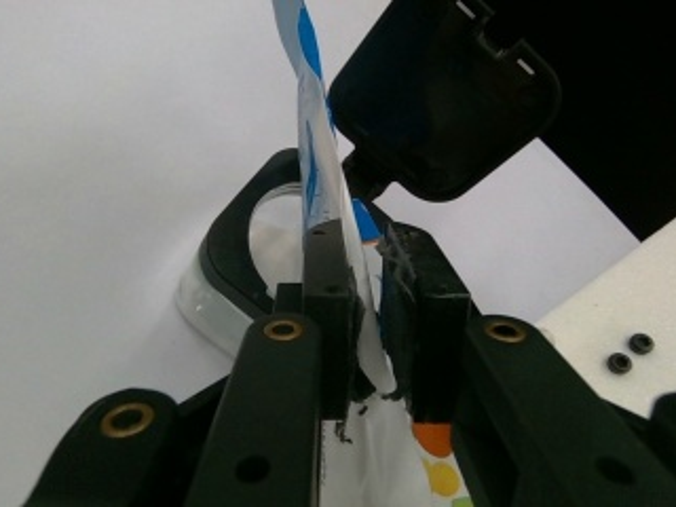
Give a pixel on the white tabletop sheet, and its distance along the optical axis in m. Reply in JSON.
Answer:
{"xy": [62, 191], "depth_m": 0.226}

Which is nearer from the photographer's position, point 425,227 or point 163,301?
point 163,301

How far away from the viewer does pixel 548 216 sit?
40.2 cm

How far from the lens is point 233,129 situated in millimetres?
286

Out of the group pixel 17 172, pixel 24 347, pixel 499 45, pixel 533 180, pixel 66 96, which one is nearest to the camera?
pixel 499 45

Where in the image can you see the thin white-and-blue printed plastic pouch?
(315, 180)

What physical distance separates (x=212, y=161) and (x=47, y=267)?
0.106m

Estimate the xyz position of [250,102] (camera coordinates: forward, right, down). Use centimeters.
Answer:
(30.0, -5.8, -10.0)

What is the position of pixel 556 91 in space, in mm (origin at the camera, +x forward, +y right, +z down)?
(167, 78, -58)

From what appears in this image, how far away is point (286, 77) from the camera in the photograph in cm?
32.2

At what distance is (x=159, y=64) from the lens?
0.912ft

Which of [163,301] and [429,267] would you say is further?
[163,301]

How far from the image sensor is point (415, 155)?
0.197m

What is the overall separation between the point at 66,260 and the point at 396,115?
168mm

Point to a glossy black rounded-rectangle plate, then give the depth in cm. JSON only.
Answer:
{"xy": [442, 100], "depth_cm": 18.0}

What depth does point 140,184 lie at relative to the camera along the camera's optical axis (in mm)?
246

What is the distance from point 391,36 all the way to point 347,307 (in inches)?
5.14

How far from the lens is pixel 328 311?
8.0cm

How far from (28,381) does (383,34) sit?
0.206 m

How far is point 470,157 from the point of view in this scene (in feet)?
0.621
